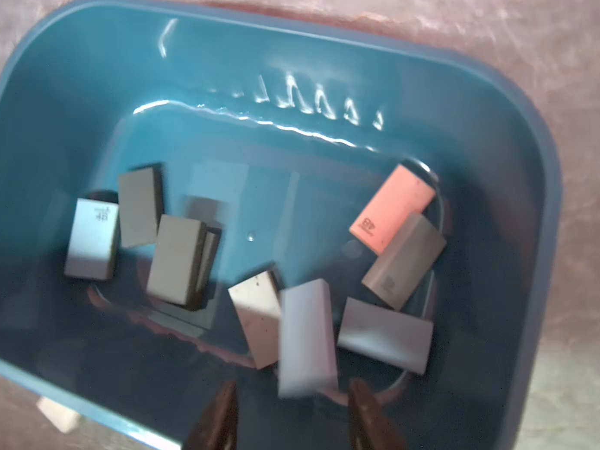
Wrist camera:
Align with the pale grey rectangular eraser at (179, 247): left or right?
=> For the pale grey rectangular eraser at (179, 247), it's left.
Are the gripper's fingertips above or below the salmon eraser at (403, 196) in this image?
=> The gripper's fingertips appear below the salmon eraser at (403, 196) in the image.
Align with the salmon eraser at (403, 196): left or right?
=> For the salmon eraser at (403, 196), it's right.
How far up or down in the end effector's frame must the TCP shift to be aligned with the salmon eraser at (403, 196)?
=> For the arm to point straight at the salmon eraser at (403, 196), its up/down shift in the gripper's own frame is 34 millimeters up.
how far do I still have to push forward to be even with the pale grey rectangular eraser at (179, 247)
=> Around 80 millimeters to go.
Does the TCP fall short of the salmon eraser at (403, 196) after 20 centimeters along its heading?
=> No.
